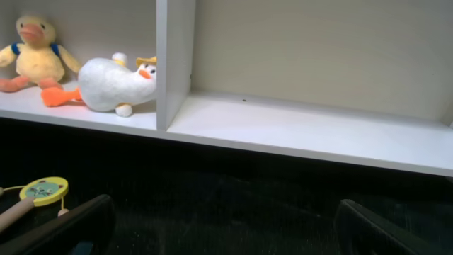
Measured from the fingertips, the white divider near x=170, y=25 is 24.7 centimeters away.
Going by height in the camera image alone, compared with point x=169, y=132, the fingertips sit lower.
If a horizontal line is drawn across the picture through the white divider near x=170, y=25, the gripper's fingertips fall below it.
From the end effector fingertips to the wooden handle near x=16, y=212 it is 28.6 centimeters.
